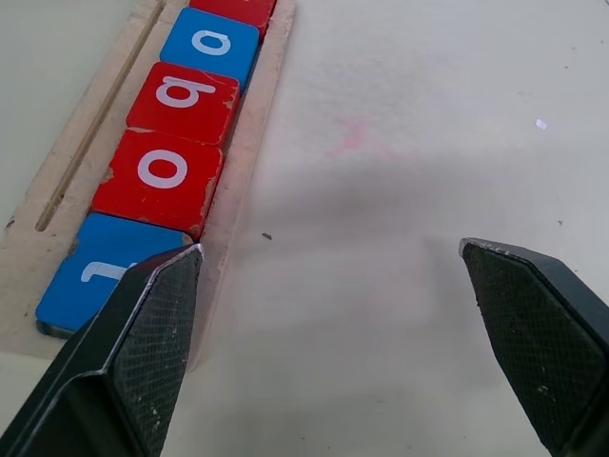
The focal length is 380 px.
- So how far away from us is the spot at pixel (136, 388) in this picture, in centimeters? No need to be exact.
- 6 cm
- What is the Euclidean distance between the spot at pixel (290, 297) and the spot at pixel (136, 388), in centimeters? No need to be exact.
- 6 cm
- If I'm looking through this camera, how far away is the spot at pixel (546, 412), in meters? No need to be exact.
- 0.07 m
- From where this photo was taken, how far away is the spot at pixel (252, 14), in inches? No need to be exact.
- 6 in
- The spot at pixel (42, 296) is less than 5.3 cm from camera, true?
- no
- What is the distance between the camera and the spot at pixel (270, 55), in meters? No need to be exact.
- 0.15 m
